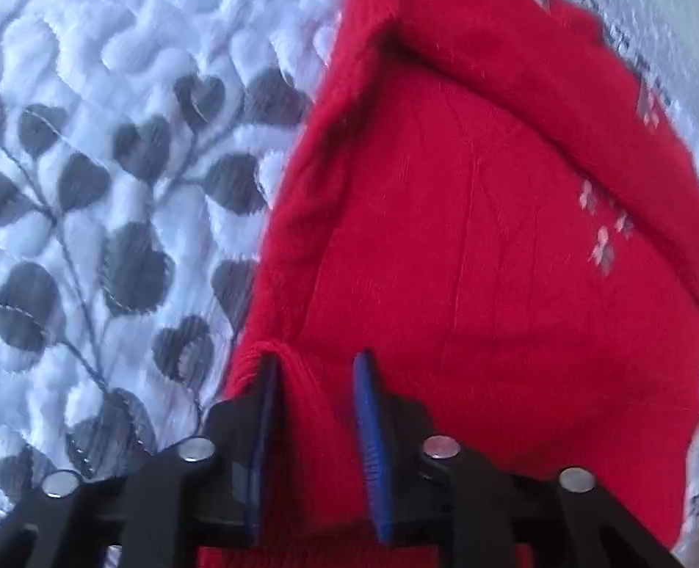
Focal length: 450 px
Input: Which is closer to where the photo was taken from, the surface at (341, 247) or the surface at (517, 117)?
Output: the surface at (341, 247)
Input: Next: the surface at (62, 76) or the surface at (386, 172), which is closer to the camera?
Output: the surface at (62, 76)
Input: Order the surface at (6, 70) and the surface at (606, 335) by distance to the camera: which is closest?
Output: the surface at (6, 70)
Input: what depth is the surface at (157, 555) at
Roughly is fine. Write numbers in words.
Output: five centimetres
Input: Say how far the surface at (62, 76) is from the surface at (606, 335). Roughly is fine. Write numbers in words.
Output: twenty-nine centimetres
